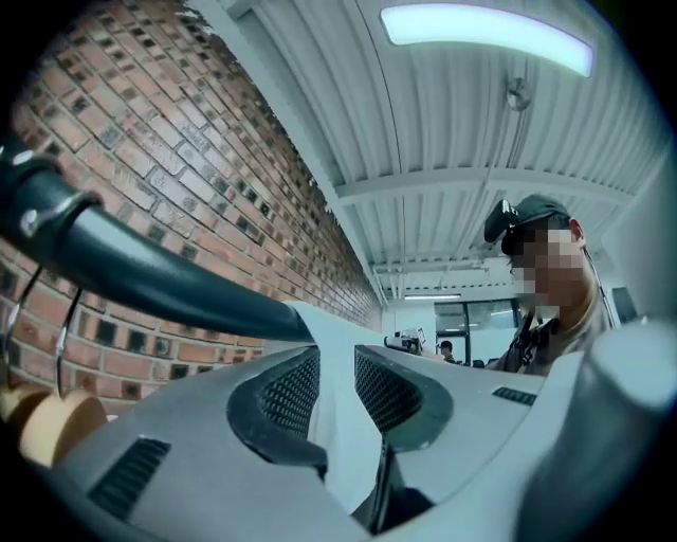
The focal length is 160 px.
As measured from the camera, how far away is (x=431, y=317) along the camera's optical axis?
3.508 metres

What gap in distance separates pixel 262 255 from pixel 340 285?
833 mm

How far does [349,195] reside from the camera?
141.3 cm

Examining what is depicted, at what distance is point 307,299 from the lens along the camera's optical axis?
0.860 metres

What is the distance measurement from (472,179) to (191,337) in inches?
75.57

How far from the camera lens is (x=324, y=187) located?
111.6 cm

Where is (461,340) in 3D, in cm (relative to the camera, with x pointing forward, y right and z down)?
(324.3, 318.4, 180.2)

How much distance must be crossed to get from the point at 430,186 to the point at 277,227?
4.199 feet

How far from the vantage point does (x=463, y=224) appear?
5.573ft

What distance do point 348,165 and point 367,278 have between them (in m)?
1.614

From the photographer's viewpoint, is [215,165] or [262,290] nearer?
[215,165]

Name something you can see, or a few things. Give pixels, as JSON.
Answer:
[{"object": "rail", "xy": [159, 279]}, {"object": "cloth", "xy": [339, 434]}]

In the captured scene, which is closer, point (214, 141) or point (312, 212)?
point (214, 141)

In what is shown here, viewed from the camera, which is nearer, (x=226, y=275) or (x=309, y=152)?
(x=226, y=275)

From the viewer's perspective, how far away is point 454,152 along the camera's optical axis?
97.9cm

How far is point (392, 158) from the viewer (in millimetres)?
1172

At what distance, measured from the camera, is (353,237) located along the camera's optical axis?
1.765 m

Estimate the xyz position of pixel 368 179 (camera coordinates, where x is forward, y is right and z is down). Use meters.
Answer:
(1.402, 0.315, -0.861)
